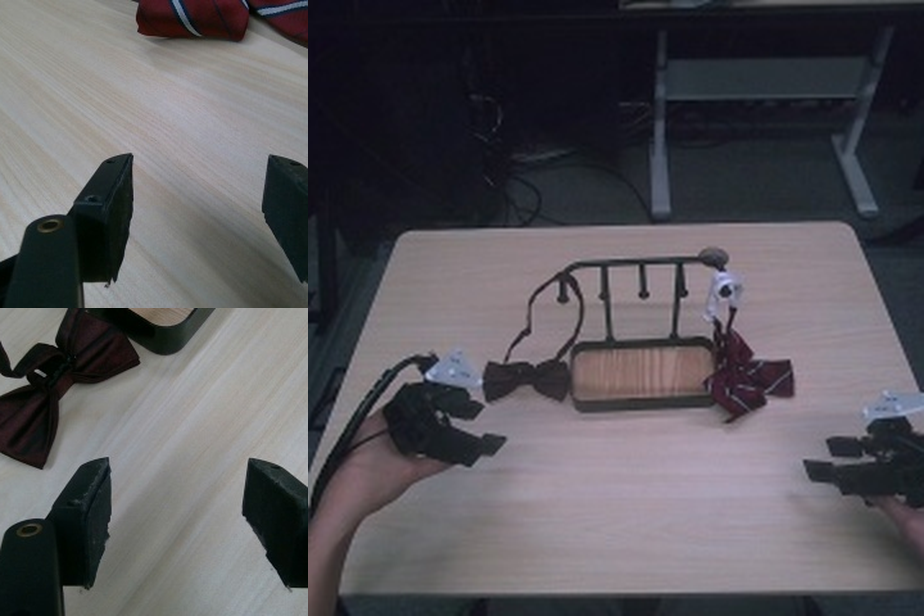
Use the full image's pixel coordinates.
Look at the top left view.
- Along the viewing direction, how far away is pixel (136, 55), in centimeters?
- Looks like 18.5 cm.
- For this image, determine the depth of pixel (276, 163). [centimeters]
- 8.6 cm, roughly.
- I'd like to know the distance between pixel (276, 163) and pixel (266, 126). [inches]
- I'd say 2.3 in.
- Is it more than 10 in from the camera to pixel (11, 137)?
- No.
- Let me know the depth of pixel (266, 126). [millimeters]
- Looks like 138 mm.
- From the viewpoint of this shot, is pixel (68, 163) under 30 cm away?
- Yes.
